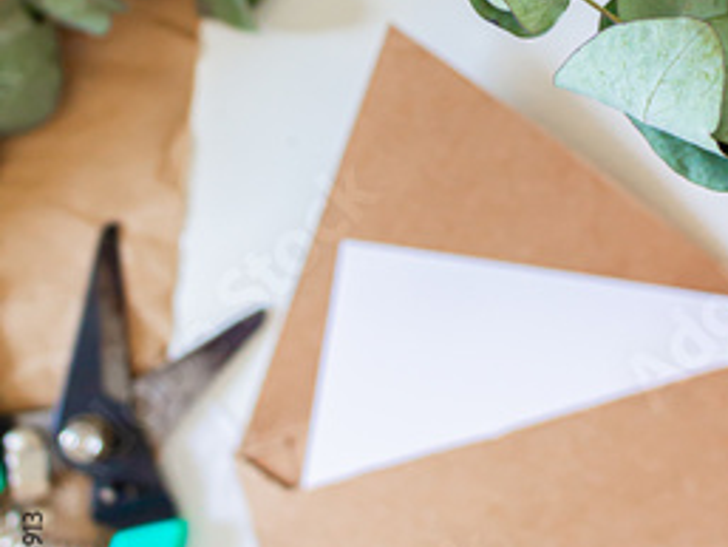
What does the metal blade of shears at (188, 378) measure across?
0.017 metres.

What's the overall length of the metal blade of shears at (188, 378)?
0.061 metres.

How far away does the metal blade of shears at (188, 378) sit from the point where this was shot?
0.778 metres.

